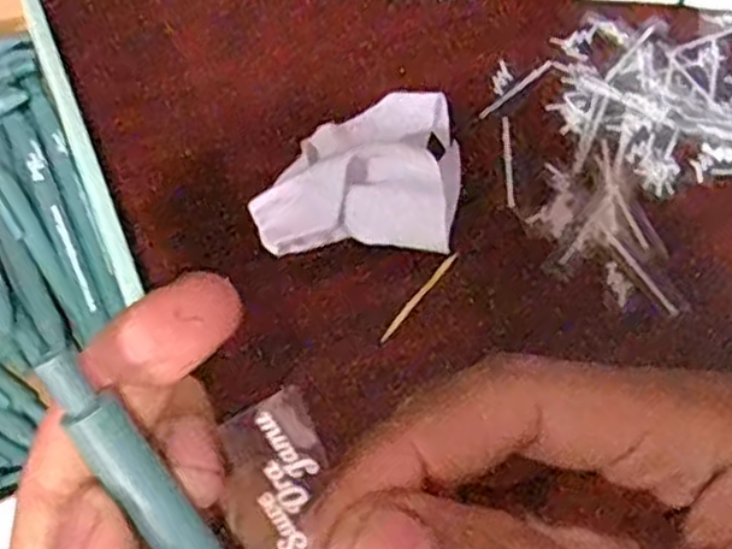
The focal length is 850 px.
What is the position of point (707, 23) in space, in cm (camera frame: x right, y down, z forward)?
(19.3, -14.2, 48.5)

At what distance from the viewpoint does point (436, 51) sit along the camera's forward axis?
456 mm

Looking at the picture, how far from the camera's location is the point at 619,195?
0.424 meters

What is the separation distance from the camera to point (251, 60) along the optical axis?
0.456 m

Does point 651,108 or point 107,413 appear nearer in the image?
point 107,413

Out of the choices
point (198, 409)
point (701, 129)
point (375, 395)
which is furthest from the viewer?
point (701, 129)

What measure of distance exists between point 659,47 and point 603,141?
74 millimetres

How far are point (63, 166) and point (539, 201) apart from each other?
226 millimetres

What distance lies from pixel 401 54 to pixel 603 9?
0.122 m

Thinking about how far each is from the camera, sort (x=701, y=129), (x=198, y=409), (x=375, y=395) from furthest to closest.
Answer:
1. (x=701, y=129)
2. (x=375, y=395)
3. (x=198, y=409)

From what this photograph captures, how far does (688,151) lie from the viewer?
0.437 meters

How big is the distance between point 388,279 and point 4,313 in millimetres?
168

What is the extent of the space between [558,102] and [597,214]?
0.234 feet

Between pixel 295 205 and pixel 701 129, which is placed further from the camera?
pixel 701 129

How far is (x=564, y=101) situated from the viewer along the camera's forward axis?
1.483 ft

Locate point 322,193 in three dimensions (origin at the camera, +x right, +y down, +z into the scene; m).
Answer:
(-0.020, -0.036, 0.379)

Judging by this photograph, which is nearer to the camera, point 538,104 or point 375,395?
point 375,395

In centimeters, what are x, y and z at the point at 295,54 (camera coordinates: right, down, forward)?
(-3.8, -11.8, 45.7)

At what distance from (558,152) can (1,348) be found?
0.920 ft

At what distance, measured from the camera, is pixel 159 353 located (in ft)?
0.489

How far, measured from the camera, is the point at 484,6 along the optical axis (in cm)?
47.3

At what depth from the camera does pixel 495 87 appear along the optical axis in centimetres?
45.8

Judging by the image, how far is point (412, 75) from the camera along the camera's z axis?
0.453m
